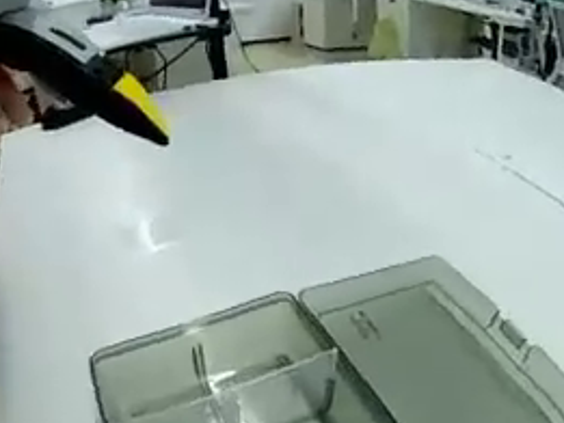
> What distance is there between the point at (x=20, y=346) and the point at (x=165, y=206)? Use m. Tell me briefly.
Approximately 0.201 metres.
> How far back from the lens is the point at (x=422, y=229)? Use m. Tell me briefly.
About 0.397 metres from the camera.
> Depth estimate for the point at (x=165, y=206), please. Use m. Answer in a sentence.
I'd say 0.432 metres.
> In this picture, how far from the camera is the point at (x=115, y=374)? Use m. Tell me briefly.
Looks like 0.217 metres.
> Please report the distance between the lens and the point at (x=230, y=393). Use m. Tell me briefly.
About 0.192 metres from the camera.
